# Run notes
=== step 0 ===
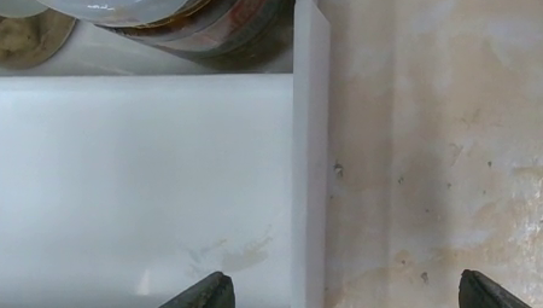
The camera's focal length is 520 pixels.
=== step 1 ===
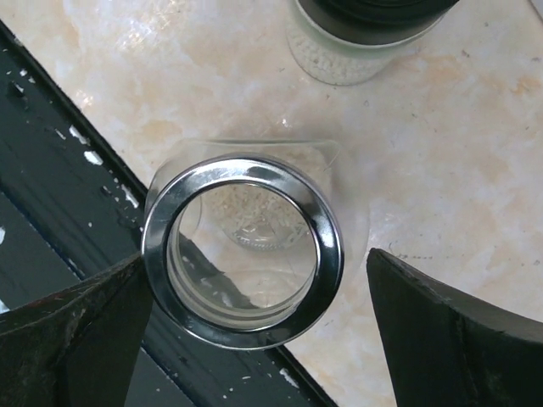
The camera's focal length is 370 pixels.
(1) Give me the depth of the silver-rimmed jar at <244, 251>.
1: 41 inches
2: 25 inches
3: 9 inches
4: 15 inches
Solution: 3
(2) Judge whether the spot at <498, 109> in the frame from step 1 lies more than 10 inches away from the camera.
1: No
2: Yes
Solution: 1
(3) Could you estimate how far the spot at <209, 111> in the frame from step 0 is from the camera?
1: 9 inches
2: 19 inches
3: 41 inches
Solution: 1
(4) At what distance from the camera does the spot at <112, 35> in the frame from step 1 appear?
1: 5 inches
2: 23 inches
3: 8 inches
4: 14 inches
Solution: 3
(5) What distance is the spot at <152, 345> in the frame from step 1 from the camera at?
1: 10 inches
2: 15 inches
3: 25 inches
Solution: 1
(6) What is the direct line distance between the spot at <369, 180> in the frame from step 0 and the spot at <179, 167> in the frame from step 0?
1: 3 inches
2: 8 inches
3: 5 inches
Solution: 1
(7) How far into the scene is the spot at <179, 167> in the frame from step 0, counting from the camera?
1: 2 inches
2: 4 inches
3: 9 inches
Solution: 3
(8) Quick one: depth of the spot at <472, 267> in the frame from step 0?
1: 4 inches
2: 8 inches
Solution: 2
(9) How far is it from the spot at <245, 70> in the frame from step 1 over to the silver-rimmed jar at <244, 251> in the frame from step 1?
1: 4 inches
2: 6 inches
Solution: 1
